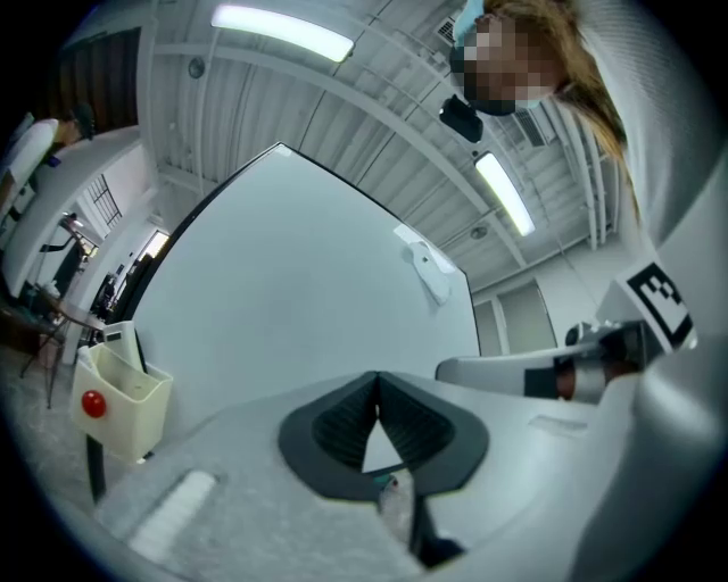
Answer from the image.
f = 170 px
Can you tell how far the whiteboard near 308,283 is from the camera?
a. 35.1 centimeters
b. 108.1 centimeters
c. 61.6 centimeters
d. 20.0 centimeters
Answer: a
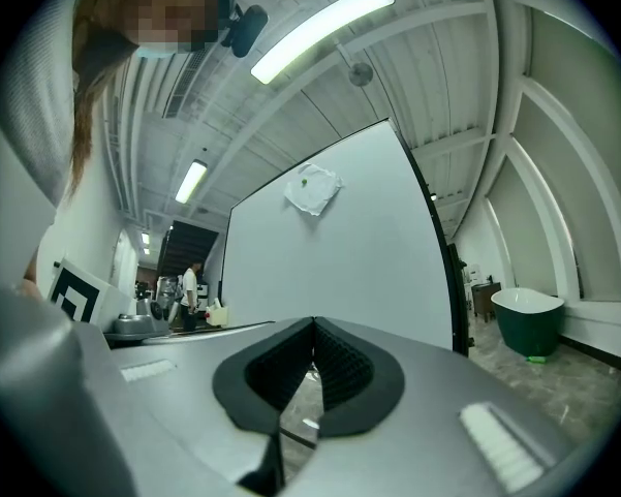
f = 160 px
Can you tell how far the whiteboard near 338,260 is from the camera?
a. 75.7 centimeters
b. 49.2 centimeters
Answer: b
